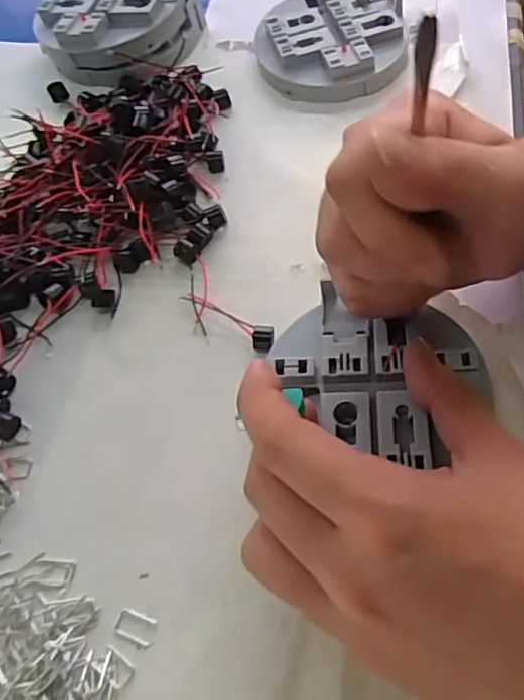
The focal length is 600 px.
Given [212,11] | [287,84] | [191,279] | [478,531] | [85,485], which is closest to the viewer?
[478,531]

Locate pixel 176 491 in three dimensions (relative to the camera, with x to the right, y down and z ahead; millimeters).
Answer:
(-35, 59, 280)

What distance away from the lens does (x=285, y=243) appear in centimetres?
32.7

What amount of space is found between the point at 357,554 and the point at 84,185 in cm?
24.6

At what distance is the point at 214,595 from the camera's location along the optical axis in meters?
0.26

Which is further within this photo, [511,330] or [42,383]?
[42,383]

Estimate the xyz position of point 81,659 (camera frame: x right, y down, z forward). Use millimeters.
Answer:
(-64, 113, 254)

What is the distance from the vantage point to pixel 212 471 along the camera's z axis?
282 millimetres

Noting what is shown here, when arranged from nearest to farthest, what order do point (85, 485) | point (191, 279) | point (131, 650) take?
point (131, 650) → point (85, 485) → point (191, 279)

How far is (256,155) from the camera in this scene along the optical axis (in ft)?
1.17

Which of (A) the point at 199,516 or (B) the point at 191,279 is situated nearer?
(A) the point at 199,516

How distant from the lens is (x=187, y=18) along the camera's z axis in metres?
0.40

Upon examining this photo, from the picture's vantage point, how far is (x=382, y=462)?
196 mm

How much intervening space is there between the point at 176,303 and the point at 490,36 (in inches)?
10.88

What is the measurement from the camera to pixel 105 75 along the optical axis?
0.40 meters

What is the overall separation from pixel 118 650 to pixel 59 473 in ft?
0.26

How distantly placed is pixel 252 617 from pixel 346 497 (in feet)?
0.28

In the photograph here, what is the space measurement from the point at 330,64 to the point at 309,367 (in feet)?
0.67

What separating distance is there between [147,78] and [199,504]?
0.905ft

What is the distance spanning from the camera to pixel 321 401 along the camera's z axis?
0.858 feet

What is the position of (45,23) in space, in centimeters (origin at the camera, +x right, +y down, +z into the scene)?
(-14.4, -22.5, 40.7)

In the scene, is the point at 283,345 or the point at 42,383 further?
the point at 42,383

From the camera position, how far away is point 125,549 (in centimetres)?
27.2
